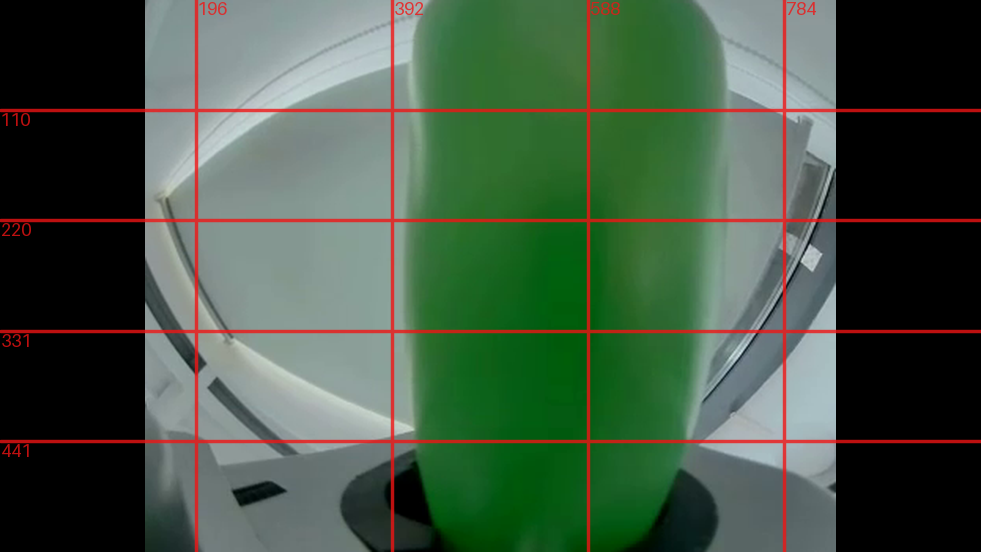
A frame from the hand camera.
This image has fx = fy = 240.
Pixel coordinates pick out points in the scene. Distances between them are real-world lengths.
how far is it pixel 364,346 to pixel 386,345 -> 3 in.
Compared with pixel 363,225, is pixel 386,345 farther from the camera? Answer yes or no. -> Yes.
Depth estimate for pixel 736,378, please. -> 14 in.
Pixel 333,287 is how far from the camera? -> 15 in.
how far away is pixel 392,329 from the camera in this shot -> 16 in.
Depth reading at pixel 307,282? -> 16 in.
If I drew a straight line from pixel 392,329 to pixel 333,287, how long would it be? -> 5 in.
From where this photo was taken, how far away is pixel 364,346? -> 18 in.
